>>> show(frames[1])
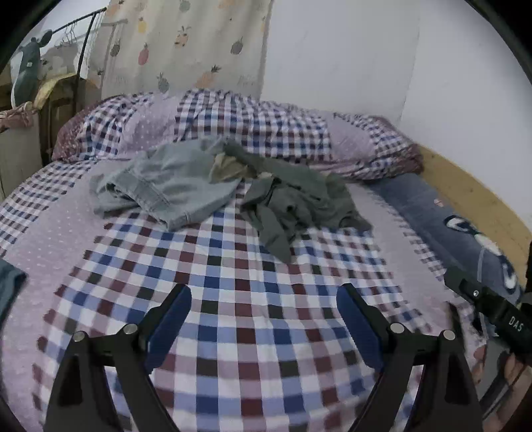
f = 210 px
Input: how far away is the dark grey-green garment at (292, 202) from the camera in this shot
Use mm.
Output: 421
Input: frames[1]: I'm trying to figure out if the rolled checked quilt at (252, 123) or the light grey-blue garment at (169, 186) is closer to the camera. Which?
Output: light grey-blue garment
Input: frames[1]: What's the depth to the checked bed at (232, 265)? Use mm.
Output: 352
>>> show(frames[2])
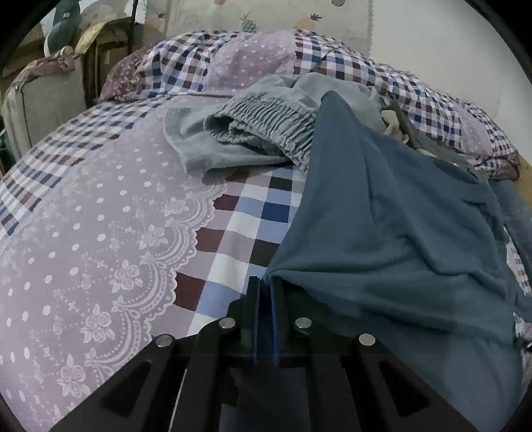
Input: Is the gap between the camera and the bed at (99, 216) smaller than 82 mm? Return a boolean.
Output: false
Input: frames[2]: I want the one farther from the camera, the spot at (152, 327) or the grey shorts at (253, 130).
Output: grey shorts at (253, 130)
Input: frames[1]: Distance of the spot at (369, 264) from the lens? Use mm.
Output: 464
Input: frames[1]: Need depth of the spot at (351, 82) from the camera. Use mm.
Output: 974
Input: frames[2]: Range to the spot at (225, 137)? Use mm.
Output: 242
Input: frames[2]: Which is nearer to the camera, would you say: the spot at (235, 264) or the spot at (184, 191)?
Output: spot at (235, 264)
